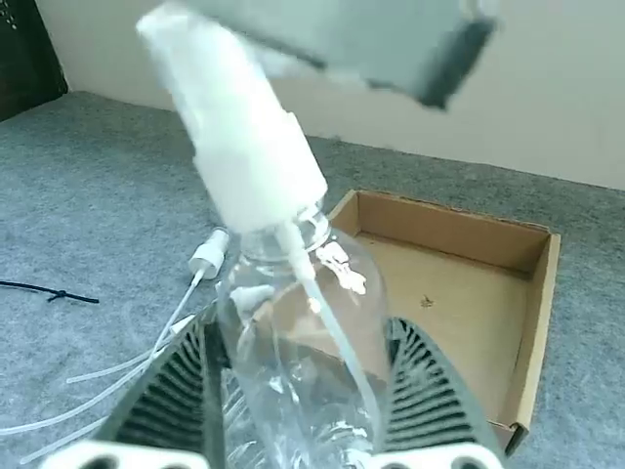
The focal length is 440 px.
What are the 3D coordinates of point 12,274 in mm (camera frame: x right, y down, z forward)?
(-249, 31, 352)

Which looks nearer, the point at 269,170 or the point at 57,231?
the point at 269,170

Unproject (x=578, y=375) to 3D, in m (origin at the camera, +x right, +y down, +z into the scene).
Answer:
(0.148, 0.082, 0.257)

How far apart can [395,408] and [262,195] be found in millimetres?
50

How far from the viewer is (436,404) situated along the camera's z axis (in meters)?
0.088

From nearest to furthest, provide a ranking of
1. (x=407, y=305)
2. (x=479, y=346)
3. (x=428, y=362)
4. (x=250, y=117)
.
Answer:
(x=250, y=117), (x=428, y=362), (x=479, y=346), (x=407, y=305)

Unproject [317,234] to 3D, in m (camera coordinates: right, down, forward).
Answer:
(-0.001, 0.000, 0.095)

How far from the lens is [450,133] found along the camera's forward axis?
44.9cm

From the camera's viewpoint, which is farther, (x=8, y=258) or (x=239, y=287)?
(x=8, y=258)

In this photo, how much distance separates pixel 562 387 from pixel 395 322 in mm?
193

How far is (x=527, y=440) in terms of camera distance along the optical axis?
8.99 inches

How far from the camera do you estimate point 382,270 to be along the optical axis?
0.332 metres

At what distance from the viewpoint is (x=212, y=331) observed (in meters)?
0.111

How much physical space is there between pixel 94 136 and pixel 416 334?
55.9cm

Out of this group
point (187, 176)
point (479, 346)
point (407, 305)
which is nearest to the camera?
point (479, 346)

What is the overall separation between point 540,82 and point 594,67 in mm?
41

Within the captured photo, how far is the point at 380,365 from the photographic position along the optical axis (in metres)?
0.108

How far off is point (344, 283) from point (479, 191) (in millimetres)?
347

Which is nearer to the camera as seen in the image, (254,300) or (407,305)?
(254,300)

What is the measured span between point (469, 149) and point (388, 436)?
0.412 metres

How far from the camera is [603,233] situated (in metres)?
0.357

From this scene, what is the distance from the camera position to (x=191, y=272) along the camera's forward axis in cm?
34.3

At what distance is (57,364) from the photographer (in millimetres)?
280
